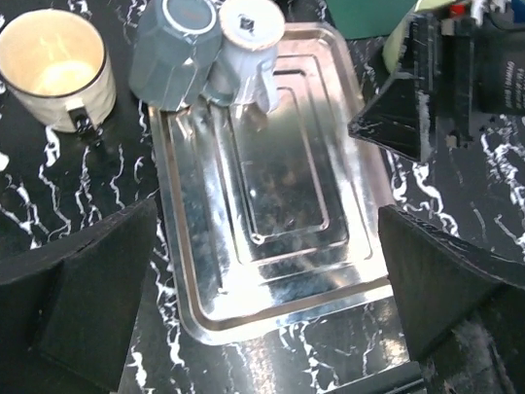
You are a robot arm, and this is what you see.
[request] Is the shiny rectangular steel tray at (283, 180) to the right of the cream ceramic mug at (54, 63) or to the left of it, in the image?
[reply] right
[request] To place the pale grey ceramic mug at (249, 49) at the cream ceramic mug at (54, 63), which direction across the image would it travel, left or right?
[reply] left
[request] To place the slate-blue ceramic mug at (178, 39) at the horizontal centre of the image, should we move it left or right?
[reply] right
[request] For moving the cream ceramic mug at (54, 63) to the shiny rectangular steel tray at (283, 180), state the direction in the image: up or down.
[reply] down
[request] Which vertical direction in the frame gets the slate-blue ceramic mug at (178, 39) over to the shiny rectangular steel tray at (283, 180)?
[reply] down
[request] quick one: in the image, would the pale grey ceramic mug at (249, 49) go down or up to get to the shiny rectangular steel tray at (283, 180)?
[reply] down
